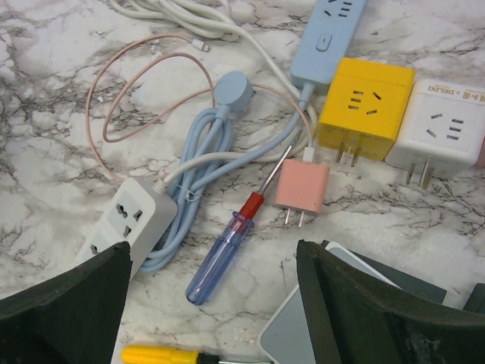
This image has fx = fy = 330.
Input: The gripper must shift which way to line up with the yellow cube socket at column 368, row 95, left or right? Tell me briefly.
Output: Right, judging by the image.
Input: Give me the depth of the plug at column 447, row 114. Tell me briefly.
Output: That's 9.5 in.
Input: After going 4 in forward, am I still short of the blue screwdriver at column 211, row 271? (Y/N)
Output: N
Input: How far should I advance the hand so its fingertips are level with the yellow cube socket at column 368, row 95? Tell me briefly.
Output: About 5.9 in along the axis.
